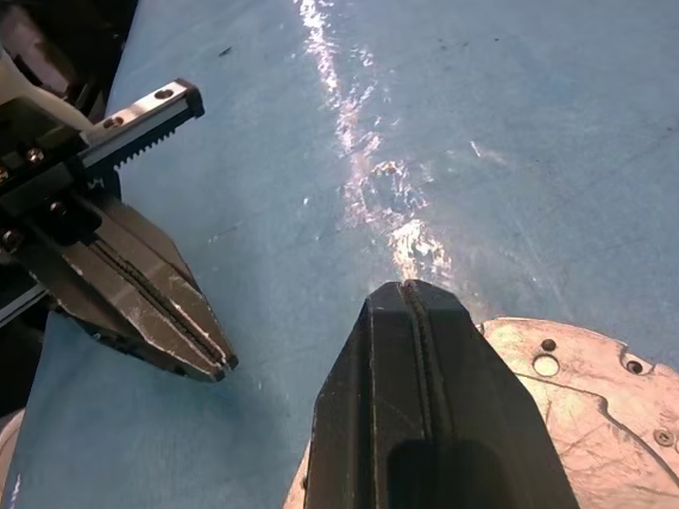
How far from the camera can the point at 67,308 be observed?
11.8cm

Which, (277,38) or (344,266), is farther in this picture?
(277,38)

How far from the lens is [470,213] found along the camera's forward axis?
0.18 m

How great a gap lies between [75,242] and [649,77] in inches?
9.18

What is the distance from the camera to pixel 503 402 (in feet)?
0.22

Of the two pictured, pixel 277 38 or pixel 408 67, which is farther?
pixel 277 38

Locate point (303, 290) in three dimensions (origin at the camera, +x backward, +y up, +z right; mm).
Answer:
(-182, -14, -13)

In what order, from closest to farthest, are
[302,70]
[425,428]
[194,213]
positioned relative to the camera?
[425,428], [194,213], [302,70]

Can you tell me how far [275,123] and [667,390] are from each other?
0.21 meters

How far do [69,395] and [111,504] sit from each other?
0.167ft

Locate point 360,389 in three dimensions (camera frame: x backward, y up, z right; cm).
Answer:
(-6.9, -2.0, 0.3)

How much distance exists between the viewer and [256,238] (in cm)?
20.4

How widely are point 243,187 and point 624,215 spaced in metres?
0.16

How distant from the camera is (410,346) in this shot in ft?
0.24

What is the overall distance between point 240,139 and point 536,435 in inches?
8.60

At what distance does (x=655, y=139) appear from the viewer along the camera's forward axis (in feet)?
0.59

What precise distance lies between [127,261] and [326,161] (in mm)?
117

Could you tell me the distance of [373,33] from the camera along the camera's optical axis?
0.895 feet

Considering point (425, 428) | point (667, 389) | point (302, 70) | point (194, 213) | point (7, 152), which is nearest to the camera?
point (425, 428)

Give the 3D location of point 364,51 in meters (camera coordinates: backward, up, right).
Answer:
(-0.265, 0.116, 0.015)

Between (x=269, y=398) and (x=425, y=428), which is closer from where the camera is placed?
(x=425, y=428)

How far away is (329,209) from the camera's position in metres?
0.20

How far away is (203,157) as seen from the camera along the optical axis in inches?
9.77
